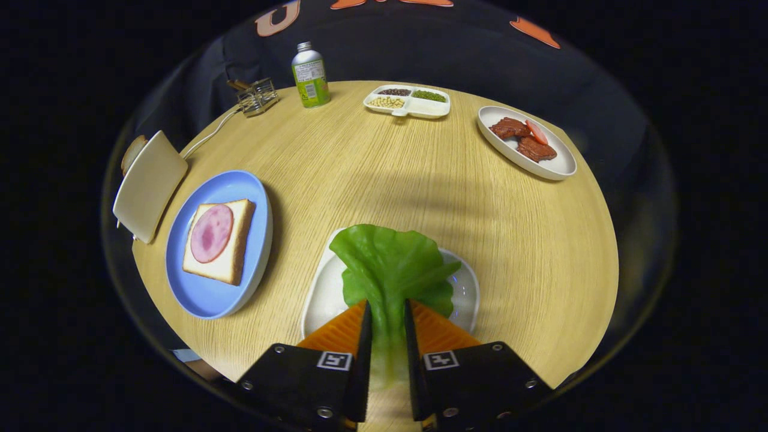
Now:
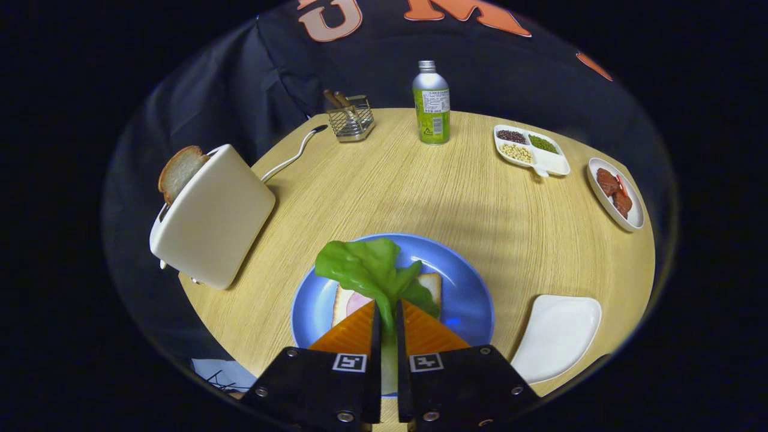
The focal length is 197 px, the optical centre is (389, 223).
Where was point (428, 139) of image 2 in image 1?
[306, 103]
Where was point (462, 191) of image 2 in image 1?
[309, 139]
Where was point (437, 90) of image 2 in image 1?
[306, 63]
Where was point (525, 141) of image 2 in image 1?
[407, 94]
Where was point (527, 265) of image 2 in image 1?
[344, 196]
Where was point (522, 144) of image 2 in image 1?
[400, 96]
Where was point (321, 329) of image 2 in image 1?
[185, 254]
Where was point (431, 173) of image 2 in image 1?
[293, 129]
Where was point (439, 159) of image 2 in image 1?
[307, 118]
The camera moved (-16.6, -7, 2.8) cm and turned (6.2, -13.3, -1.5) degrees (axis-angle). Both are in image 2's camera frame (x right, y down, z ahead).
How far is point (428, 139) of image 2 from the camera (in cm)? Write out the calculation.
Same point in image 1: (306, 103)
Lens distortion: too large to triangulate
Depth ~ 34.8 cm
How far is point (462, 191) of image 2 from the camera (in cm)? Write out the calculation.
Same point in image 1: (309, 139)
Lens distortion: too large to triangulate
Depth ~ 27.6 cm
